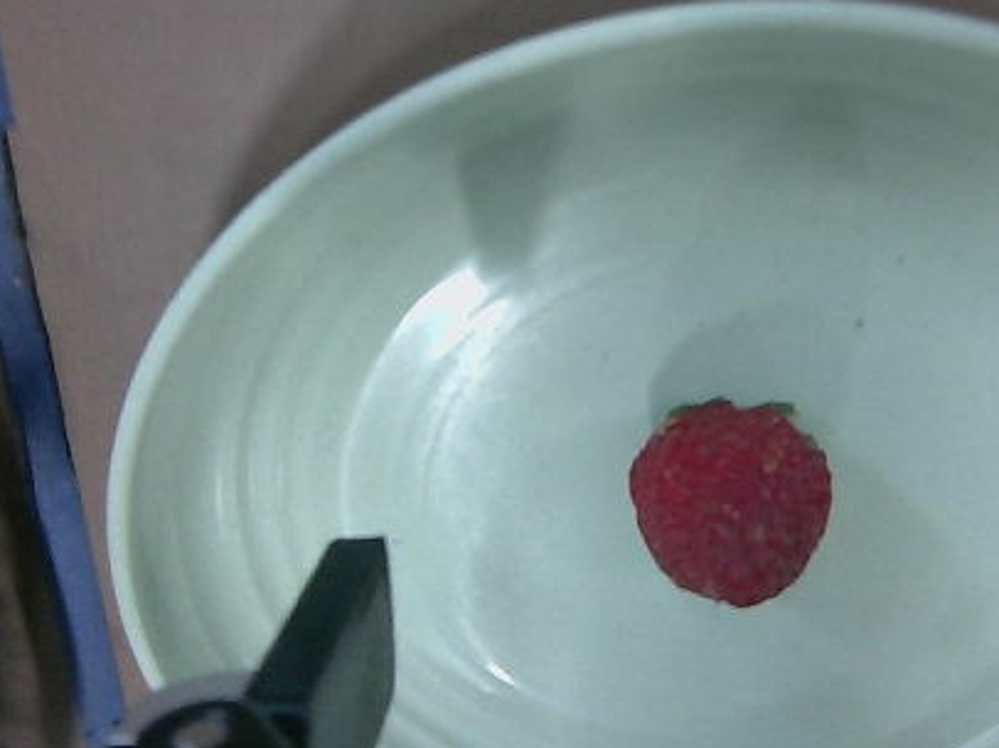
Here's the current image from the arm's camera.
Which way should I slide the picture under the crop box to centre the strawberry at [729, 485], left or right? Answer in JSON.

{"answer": "left"}

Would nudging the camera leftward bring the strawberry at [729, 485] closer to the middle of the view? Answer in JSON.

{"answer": "no"}

